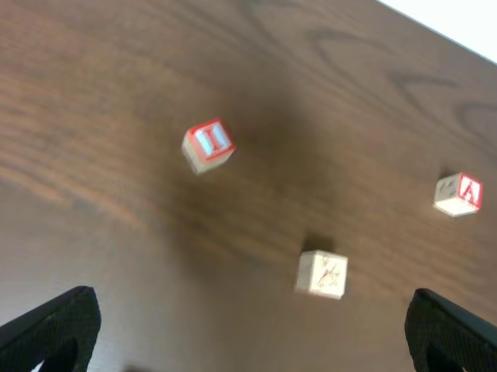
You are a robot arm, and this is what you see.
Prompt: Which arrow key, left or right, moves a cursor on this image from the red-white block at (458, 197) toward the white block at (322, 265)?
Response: left

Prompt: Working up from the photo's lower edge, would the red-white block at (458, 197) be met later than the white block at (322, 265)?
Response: yes

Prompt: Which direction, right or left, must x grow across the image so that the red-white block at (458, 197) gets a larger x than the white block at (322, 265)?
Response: right

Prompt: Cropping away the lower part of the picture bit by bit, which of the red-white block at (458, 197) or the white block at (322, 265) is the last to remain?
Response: the red-white block

